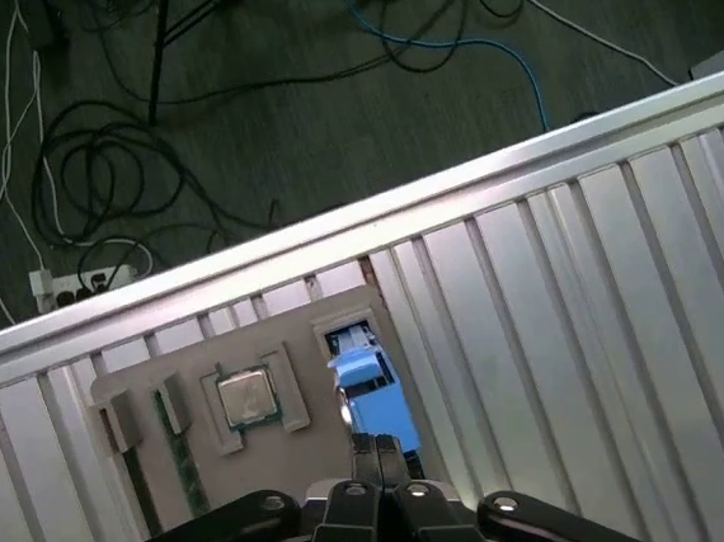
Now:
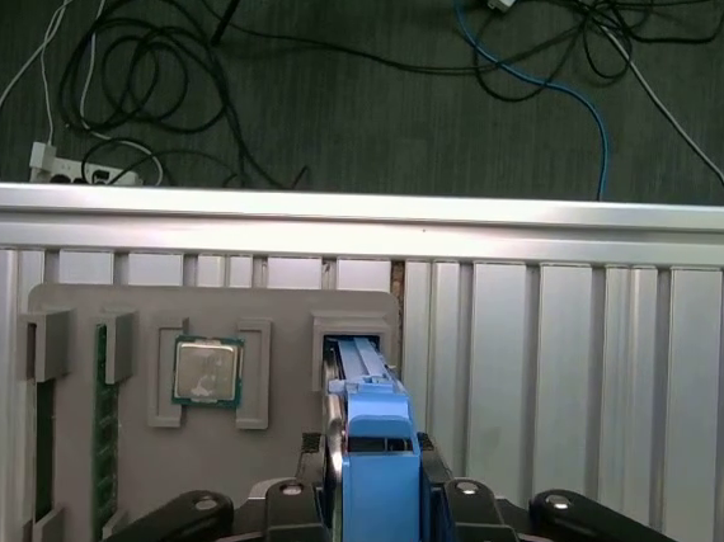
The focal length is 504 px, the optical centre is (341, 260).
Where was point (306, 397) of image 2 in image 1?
[333, 389]
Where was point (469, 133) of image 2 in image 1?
[406, 113]
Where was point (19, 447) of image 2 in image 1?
[128, 515]
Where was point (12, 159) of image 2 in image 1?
[15, 295]
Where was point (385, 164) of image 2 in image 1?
[343, 169]
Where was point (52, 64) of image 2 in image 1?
[18, 198]
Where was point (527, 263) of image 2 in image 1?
[464, 218]
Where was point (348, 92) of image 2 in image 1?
[286, 119]
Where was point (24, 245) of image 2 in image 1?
[72, 358]
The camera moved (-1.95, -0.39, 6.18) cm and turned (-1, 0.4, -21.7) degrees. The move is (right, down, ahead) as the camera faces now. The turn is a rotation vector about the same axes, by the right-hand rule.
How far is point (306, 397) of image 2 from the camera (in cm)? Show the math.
In image 1: (333, 389)
Lens distortion: small
Without the rotation = (333, 389) rotated by (1, -0.4, 21.7) degrees = (284, 367)
Parallax in y = 367 - 397 = -30 px
Pixels from centre = 367 - 260 = 107 px
Depth = (focal length * move down - pixels from centre * move ahead) / parallax = (504 * (-0.39) - 107 * 6.18) / (-30) = (-196.56 - 661.26) / (-30) = -857.82 / (-30) = 28.6 cm
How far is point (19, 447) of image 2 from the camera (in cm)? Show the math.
In image 1: (128, 515)
Lens distortion: small
Without the rotation = (128, 515) rotated by (1, -0.4, 21.7) degrees = (48, 408)
Parallax in y = 408 - 447 = -39 px
Pixels from centre = 408 - 260 = 148 px
Depth = (focal length * move down - pixels from centre * move ahead) / parallax = (504 * (-0.39) - 148 * 6.18) / (-39) = (-196.56 - 914.64) / (-39) = -1111.2 / (-39) = 28.5 cm
